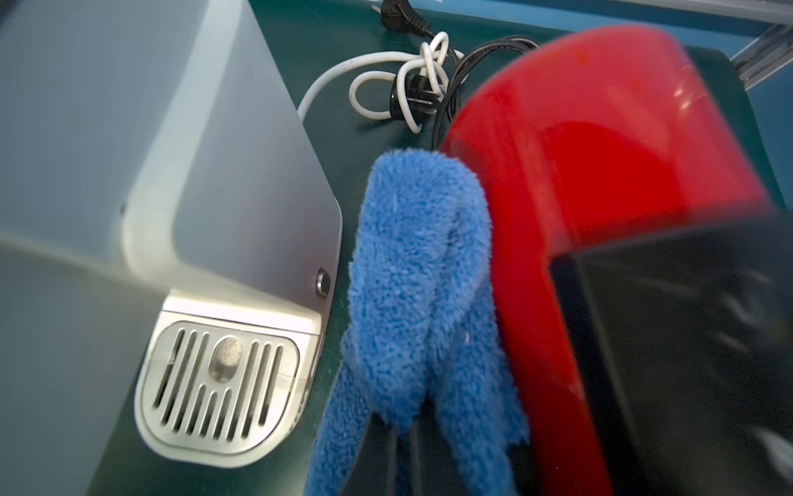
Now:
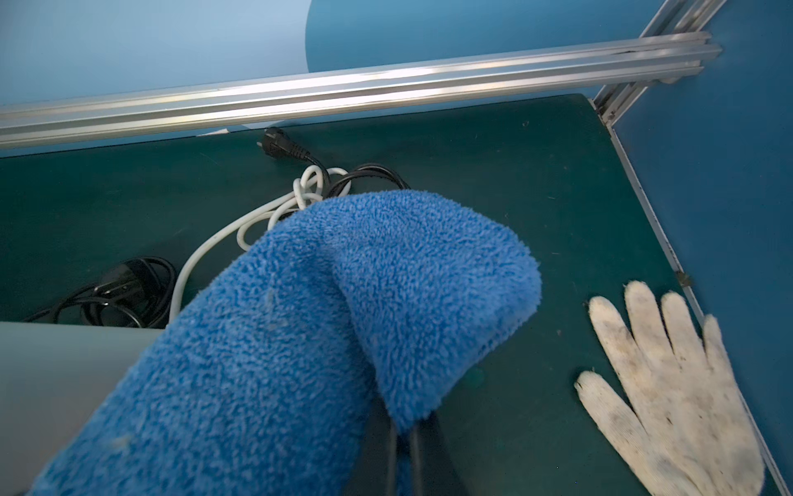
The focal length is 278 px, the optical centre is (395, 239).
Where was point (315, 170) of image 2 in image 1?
[443, 39]
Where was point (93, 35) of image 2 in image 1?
out of view
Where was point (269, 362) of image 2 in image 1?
moved
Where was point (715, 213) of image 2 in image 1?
out of view
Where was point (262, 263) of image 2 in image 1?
moved
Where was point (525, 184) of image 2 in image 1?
hidden
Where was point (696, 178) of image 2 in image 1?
out of view
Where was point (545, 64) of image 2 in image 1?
out of view
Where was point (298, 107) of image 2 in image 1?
out of view
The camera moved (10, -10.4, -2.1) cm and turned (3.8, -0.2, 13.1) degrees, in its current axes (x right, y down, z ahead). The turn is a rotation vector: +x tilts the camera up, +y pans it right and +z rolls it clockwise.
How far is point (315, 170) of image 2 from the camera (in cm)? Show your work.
In image 1: (443, 39)
Lens distortion: small, but non-square pixels can throw off triangulation
Estimated depth ~ 31.5 cm
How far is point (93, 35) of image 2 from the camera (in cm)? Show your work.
In image 1: out of view, so can't triangulate
Estimated depth ~ 28.7 cm
